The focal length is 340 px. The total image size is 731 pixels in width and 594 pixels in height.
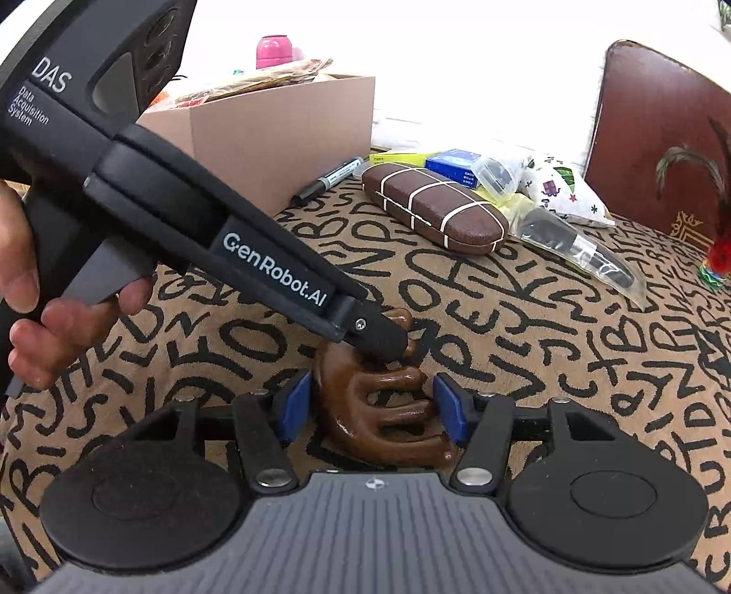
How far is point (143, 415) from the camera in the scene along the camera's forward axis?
0.137 metres

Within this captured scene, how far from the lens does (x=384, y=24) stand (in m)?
0.390

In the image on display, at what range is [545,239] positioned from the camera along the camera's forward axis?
0.255 meters

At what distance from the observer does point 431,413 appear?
127 mm

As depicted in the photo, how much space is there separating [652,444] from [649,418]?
18mm

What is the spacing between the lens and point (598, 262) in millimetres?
237

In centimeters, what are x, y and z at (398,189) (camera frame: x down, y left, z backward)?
(-9.1, -1.9, -27.2)

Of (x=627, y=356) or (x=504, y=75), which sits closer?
(x=627, y=356)

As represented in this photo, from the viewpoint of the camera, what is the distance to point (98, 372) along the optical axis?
0.497ft

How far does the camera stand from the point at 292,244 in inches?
3.20

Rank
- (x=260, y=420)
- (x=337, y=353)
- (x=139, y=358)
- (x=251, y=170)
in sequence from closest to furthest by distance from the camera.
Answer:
(x=260, y=420), (x=337, y=353), (x=139, y=358), (x=251, y=170)

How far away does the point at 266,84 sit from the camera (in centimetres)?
25.3

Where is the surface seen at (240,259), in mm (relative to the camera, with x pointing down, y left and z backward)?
(-9, 32, -76)

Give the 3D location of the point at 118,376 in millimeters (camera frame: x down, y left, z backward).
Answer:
(44, 148, -152)

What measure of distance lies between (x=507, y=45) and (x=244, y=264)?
476 mm

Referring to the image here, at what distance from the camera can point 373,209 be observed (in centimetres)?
30.7

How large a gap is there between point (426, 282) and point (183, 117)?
0.199 meters

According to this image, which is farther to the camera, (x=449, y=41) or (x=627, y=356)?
(x=449, y=41)

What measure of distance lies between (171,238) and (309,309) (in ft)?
0.141

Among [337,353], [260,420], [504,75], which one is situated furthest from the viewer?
[504,75]

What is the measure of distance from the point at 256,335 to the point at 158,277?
0.367 ft
